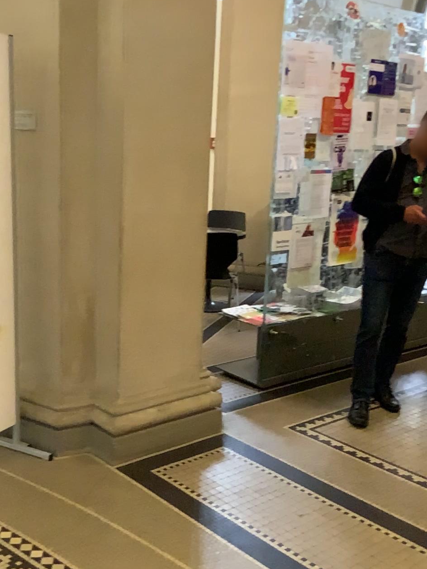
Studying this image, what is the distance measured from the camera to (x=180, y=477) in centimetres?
332

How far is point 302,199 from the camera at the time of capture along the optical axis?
4519mm

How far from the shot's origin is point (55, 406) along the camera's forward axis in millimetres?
3553

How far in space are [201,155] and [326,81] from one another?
133 cm

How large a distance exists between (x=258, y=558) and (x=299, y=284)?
2.24m

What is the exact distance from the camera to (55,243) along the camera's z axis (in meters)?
3.41

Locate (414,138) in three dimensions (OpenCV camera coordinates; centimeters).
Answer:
(113, -82, 413)

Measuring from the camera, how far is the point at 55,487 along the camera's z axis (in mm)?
3124

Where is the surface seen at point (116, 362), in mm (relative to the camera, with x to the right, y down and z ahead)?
(-471, 378, 3460)

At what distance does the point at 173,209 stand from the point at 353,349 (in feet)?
5.90

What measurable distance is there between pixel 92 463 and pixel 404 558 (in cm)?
145

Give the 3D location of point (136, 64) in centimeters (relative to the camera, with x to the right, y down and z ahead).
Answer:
(-34, -98, 321)

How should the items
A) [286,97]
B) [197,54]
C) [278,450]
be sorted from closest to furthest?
1. [197,54]
2. [278,450]
3. [286,97]

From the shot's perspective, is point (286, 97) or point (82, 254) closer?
point (82, 254)

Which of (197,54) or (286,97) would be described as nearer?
(197,54)

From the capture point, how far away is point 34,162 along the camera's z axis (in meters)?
3.37

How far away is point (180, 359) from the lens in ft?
12.2

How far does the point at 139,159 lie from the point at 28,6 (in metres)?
0.85

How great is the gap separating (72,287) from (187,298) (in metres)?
0.60

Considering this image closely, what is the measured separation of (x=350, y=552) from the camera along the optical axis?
277 cm

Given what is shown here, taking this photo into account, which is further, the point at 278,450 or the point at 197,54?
the point at 278,450

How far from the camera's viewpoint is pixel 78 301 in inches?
137

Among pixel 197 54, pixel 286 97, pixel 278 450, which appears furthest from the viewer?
pixel 286 97
